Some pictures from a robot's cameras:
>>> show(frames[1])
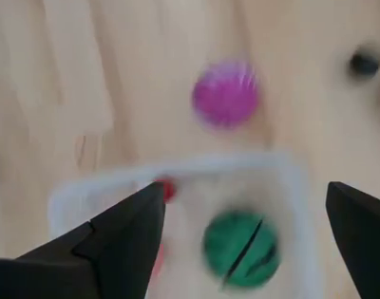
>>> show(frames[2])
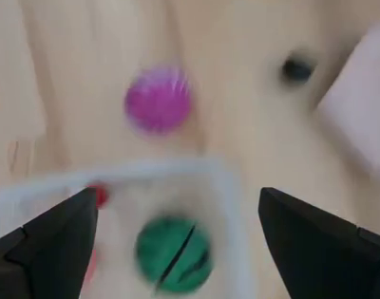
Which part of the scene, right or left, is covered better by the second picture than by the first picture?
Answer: right
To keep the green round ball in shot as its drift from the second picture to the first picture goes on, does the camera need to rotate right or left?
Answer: right
